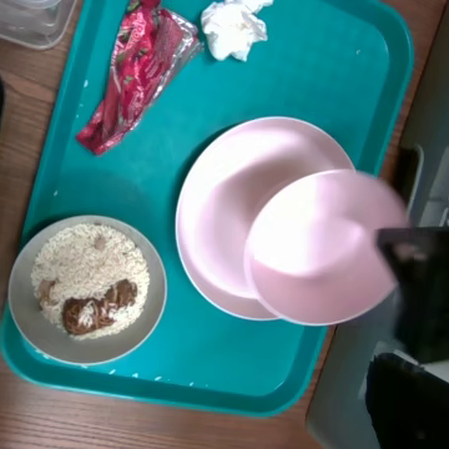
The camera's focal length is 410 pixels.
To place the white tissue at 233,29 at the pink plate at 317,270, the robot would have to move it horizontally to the right in the image.
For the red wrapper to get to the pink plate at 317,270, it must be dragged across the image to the right.
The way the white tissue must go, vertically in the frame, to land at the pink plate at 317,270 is down.
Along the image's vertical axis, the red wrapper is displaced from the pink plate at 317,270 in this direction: up.
